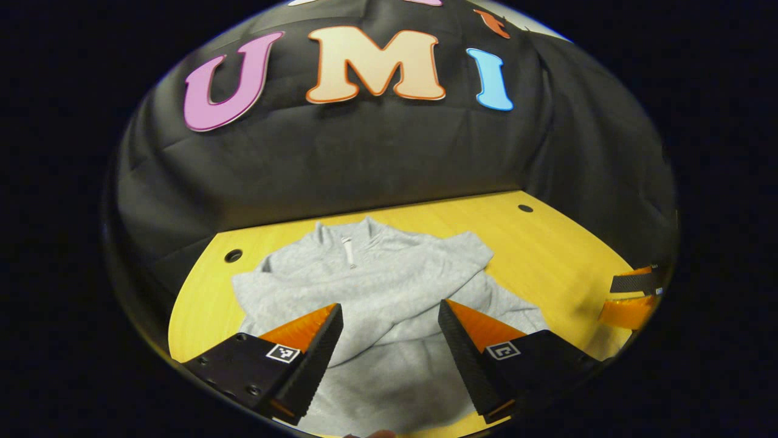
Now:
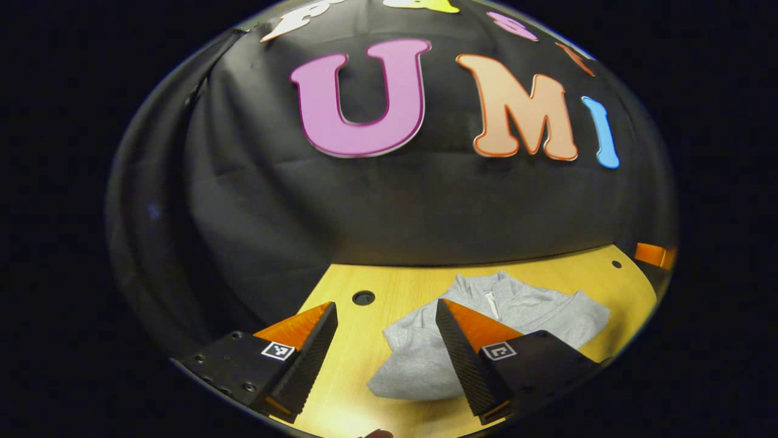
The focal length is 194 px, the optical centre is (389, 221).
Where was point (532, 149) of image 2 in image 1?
[377, 91]
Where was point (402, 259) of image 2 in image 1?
[267, 216]
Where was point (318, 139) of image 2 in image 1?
[191, 121]
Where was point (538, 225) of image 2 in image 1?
[398, 165]
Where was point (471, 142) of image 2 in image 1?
[305, 94]
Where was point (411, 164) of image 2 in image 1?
[255, 125]
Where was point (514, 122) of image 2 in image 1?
[355, 71]
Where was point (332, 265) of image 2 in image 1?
[217, 234]
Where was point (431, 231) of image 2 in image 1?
[282, 184]
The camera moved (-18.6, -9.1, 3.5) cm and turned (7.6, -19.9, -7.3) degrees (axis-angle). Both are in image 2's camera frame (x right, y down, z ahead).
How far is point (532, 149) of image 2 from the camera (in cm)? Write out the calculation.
In image 1: (377, 91)
Lens distortion: too large to triangulate
Depth by eye ≈ 32.1 cm
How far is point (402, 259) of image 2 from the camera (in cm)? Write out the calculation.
In image 1: (267, 216)
Lens distortion: too large to triangulate
Depth by eye ≈ 49.1 cm
